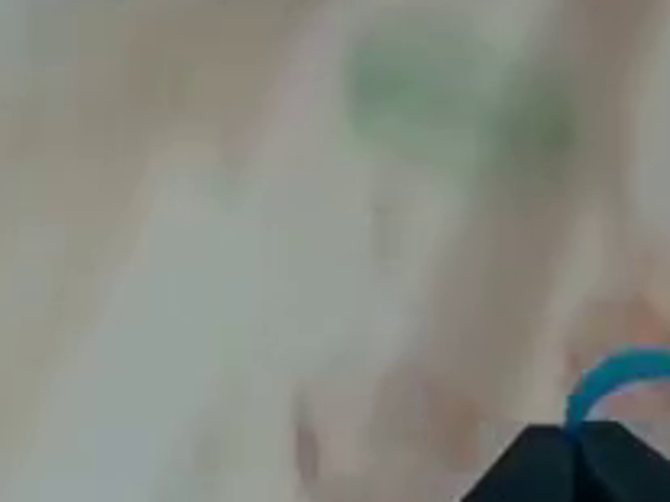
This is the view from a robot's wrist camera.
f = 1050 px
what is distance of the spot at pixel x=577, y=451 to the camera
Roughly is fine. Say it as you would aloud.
Ninety-six millimetres
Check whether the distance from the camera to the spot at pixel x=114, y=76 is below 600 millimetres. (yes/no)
Yes
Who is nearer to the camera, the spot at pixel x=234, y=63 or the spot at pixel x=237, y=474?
The spot at pixel x=237, y=474
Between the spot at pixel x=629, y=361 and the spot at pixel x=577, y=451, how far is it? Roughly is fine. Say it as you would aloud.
Two hundred twelve millimetres
